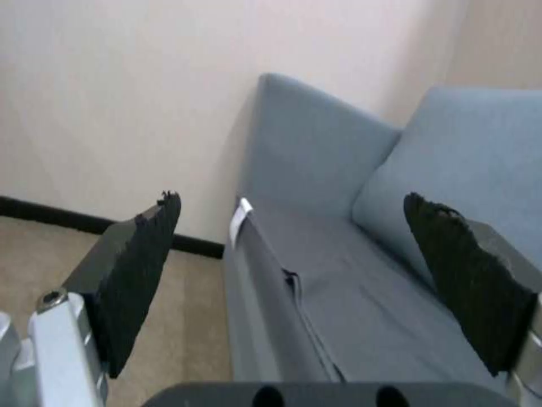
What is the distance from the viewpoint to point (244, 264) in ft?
2.100

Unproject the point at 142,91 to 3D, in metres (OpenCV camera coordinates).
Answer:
(-0.422, -0.275, 0.900)

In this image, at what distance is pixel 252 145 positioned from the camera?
0.906m

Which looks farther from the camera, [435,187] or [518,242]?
[435,187]

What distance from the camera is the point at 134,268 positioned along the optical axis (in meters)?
0.091

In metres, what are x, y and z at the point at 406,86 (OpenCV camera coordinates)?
(0.557, -0.364, 1.131)

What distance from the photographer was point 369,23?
3.375ft

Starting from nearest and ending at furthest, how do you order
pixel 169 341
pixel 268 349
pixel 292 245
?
pixel 268 349 < pixel 292 245 < pixel 169 341

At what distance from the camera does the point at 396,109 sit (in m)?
1.147

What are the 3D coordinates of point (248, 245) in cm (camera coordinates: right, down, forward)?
(-5.2, 7.1, 63.0)

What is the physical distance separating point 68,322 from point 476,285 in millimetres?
114

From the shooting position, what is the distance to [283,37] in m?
0.968

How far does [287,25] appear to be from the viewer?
3.151ft

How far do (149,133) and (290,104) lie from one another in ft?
1.580

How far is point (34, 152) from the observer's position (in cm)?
86.0

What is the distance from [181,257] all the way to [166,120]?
36.8 cm

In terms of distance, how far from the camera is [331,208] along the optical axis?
3.124 feet

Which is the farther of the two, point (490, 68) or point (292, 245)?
point (490, 68)

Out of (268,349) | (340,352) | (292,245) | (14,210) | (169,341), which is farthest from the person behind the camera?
(14,210)

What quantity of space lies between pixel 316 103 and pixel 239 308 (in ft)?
1.827

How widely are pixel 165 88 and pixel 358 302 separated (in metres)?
0.789

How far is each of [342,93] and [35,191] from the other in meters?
1.094
